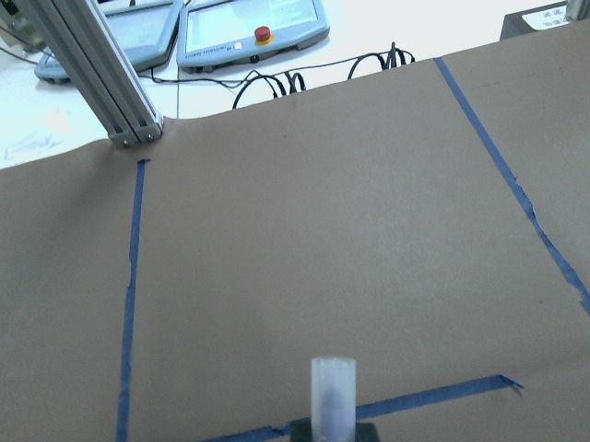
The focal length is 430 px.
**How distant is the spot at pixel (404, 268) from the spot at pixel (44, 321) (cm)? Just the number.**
36

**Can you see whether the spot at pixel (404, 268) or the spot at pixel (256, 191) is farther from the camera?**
spot at pixel (256, 191)

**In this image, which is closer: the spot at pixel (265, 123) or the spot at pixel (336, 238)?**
spot at pixel (336, 238)

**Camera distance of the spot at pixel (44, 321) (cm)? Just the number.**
43

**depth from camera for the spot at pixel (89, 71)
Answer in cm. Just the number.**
47

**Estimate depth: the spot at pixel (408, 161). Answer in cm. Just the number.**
47

